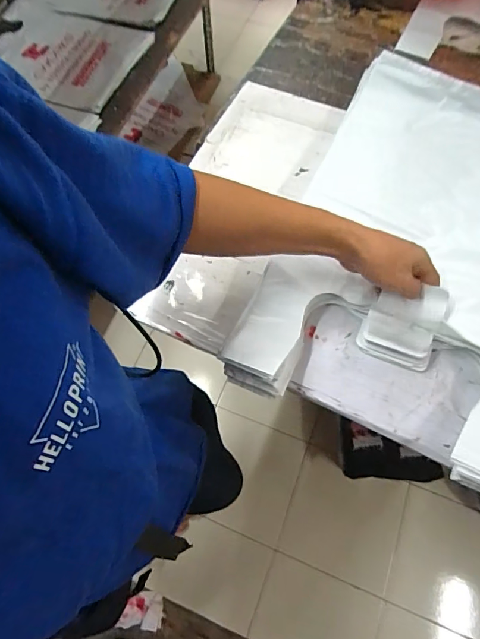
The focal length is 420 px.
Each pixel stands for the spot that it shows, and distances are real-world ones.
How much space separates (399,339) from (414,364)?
0.145 feet

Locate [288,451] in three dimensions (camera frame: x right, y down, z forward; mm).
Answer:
(144, 393, 1258)

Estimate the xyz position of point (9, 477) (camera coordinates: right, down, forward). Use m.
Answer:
(-0.117, 0.080, 0.212)

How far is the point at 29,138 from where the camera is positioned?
0.686 ft

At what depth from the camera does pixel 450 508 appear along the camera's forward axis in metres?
1.210

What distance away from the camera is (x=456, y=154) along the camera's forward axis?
1.942ft

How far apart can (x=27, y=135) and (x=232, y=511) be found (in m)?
1.209

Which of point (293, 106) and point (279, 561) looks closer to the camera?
point (293, 106)

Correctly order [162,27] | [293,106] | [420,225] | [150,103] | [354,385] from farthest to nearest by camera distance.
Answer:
[150,103]
[162,27]
[293,106]
[420,225]
[354,385]

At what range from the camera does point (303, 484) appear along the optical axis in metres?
1.231

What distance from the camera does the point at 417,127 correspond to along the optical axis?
0.621 m

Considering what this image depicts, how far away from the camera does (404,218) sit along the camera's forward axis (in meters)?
0.563

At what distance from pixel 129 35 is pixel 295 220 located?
1278 millimetres

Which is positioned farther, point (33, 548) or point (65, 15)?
point (65, 15)

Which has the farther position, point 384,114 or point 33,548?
point 384,114

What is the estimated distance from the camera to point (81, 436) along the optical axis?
25.2cm

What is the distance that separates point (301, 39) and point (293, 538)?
3.988ft

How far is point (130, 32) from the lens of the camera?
51.63 inches

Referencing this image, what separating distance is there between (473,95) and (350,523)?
1082mm

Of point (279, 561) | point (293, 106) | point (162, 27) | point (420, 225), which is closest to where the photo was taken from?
point (420, 225)

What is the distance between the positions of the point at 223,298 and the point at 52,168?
0.354 metres

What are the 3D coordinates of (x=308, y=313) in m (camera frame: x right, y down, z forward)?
(0.089, -0.008, 0.540)

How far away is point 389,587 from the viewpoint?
3.738 ft
